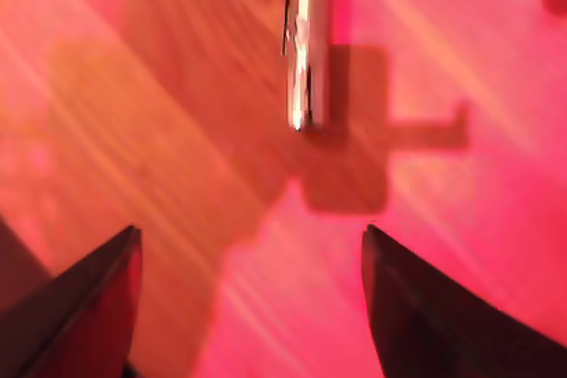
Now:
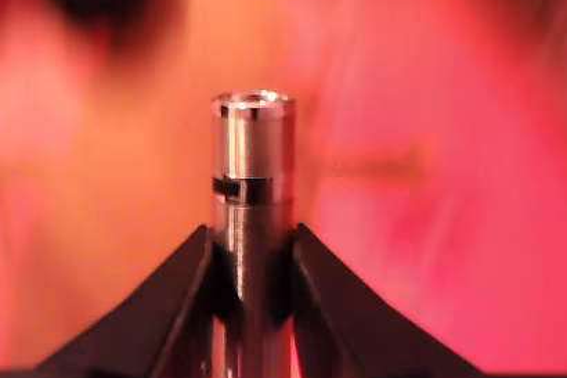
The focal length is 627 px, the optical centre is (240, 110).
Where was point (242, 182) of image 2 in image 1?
moved
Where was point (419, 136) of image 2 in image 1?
out of view
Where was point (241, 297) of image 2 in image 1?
moved
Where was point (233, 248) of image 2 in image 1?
moved
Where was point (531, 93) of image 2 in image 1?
out of view
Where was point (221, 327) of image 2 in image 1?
moved
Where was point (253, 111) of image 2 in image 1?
moved
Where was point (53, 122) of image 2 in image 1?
out of view
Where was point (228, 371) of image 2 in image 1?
moved
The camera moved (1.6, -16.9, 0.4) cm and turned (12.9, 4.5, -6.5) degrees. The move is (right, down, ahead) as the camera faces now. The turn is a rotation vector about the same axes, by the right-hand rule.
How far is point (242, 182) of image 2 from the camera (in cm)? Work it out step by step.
Match in image 1: it moved, so can't triangulate
Depth ≈ 12.6 cm
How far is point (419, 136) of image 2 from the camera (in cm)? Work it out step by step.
Match in image 1: out of view, so can't triangulate
Depth ≈ 28.0 cm
